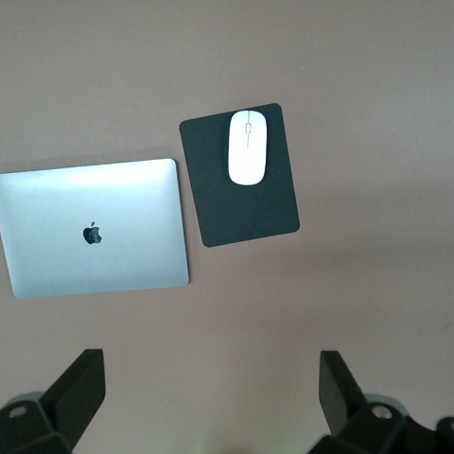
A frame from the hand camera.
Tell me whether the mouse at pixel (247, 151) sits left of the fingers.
No.

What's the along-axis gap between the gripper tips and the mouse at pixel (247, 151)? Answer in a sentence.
Projected onto the approach axis, the distance from the fingertips to the mouse at pixel (247, 151) comes to 0.415 m.

